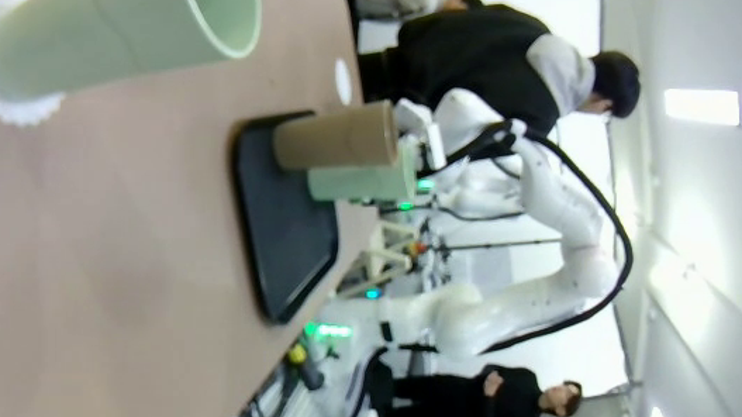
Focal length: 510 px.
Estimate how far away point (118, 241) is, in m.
0.400
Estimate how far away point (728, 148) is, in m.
2.047
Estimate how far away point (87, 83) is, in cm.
26.9
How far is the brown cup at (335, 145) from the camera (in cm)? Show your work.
Actual size ≈ 6.0 cm
Edge pixels: (331, 115), (339, 165)
Size in the image = sqrt((339 - 331)^2 + (165 - 115)^2) = 51 px
Distance from the camera = focal length * actual size / size in the image = 510 * 6.0 / 51 = 60.0 cm
